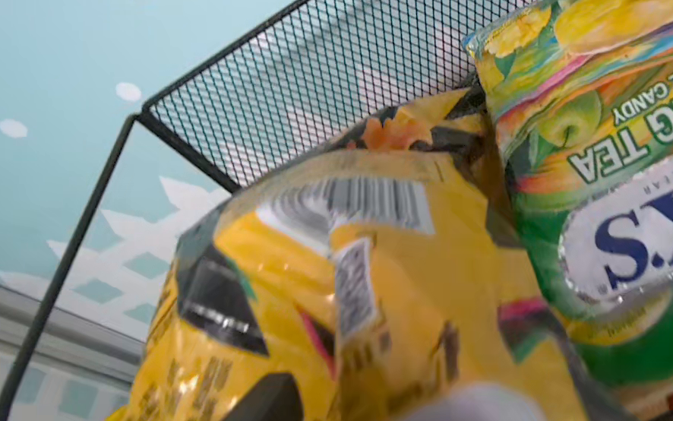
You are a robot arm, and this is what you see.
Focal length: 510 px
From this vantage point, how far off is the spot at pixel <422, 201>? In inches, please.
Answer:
The z-distance from the camera to the spot at pixel <422, 201> is 4.4in.
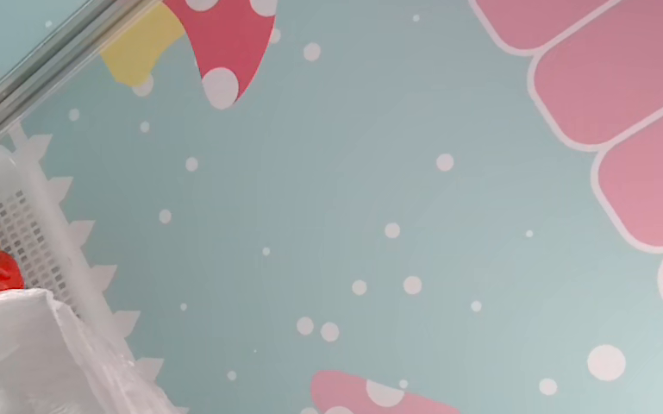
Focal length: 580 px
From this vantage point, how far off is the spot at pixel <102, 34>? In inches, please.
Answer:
The z-distance from the camera to the spot at pixel <102, 34> is 26.7in.
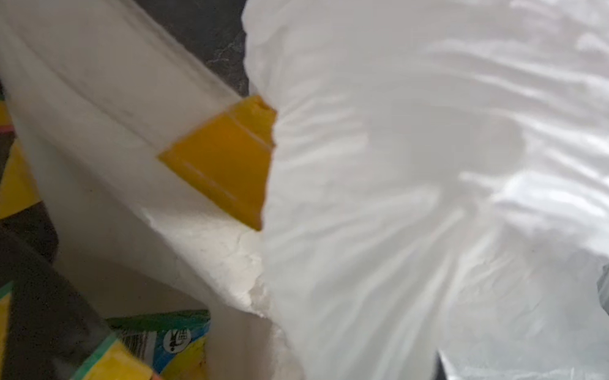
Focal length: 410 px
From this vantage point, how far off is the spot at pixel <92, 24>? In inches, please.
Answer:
The z-distance from the camera to the spot at pixel <92, 24> is 3.7in.
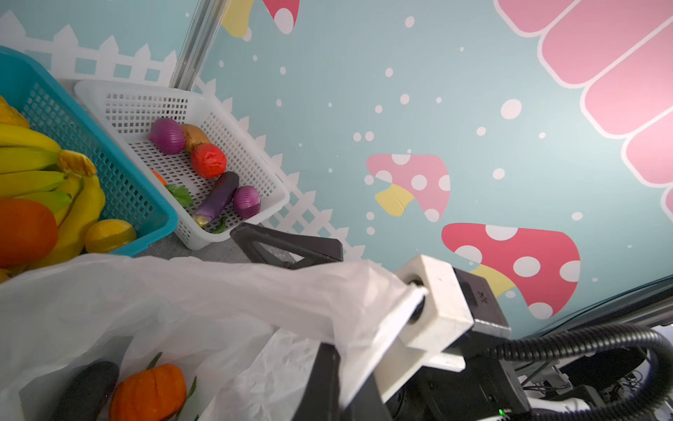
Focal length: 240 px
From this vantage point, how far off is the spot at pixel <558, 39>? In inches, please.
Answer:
The z-distance from the camera to the spot at pixel <558, 39> is 14.5in.
